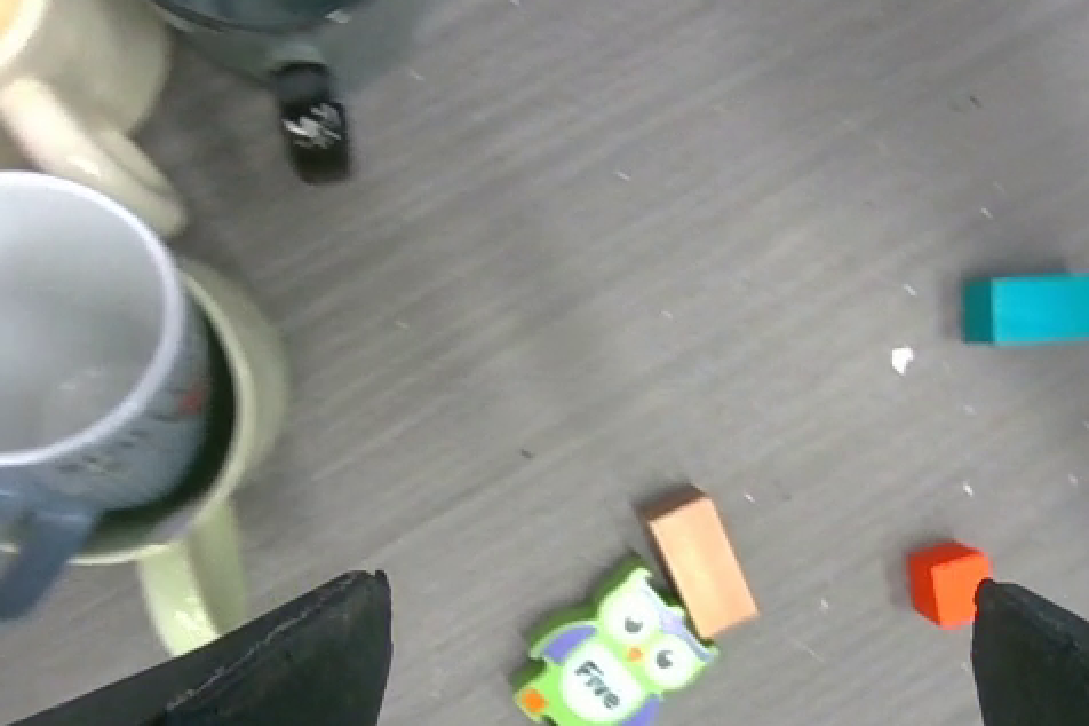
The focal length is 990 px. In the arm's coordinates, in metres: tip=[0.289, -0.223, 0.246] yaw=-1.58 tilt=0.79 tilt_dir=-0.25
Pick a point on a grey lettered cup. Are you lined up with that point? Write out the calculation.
Grey lettered cup: pixel (12, 342)
Where the gripper would land if it went straight down: (543, 459)
Offset right in the picture ≈ -0.140 m
Offset up in the picture ≈ 0.041 m
Picture right, in the arm's axes = (cos(yaw), sin(yaw)) = (cos(-1.58), sin(-1.58)) = (-0.009, -1.000)
Picture up, in the arm's axes = (-sin(yaw), cos(yaw)) = (1.000, -0.009)
Move = offset right · picture right + offset up · picture up = -0.140 · (-0.009, -1.000) + 0.041 · (1.000, -0.009) = (0.042, 0.140) m
New position = tip + move = (0.289, -0.223) + (0.042, 0.140) = (0.331, -0.083) m
Distance to move = √(0.042² + 0.140²) = 0.146 m
Lined up (within 0.02 m)? 0.146 ≥ 0.02, so no
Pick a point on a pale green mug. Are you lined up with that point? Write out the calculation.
Pale green mug: pixel (172, 537)
Where the gripper would land if it went straight down: (543, 459)
Offset right in the picture ≈ -0.108 m
Offset up in the picture ≈ -0.011 m
Picture right, in the arm's axes = (cos(yaw), sin(yaw)) = (cos(-1.58), sin(-1.58)) = (-0.009, -1.000)
Picture up, in the arm's axes = (-sin(yaw), cos(yaw)) = (1.000, -0.009)
Move = offset right · picture right + offset up · picture up = -0.108 · (-0.009, -1.000) + (-0.011) · (1.000, -0.009) = (-0.010, 0.108) m
New position = tip + move = (0.289, -0.223) + (-0.010, 0.108) = (0.279, -0.115) m
Distance to move = √((-0.010)² + 0.108²) = 0.108 m
Lined up (within 0.02 m)? 0.108 ≥ 0.02, so no
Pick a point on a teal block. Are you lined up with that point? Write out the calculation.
Teal block: pixel (1028, 308)
Where the gripper would land if it went straight down: (543, 459)
Offset right in the picture ≈ 0.182 m
Offset up in the picture ≈ 0.057 m
Picture right, in the arm's axes = (cos(yaw), sin(yaw)) = (cos(-1.58), sin(-1.58)) = (-0.009, -1.000)
Picture up, in the arm's axes = (-sin(yaw), cos(yaw)) = (1.000, -0.009)
Move = offset right · picture right + offset up · picture up = 0.182 · (-0.009, -1.000) + 0.057 · (1.000, -0.009) = (0.055, -0.183) m
New position = tip + move = (0.289, -0.223) + (0.055, -0.183) = (0.344, -0.406) m
Distance to move = √(0.055² + (-0.183)²) = 0.191 m
Lined up (within 0.02 m)? 0.191 ≥ 0.02, so no
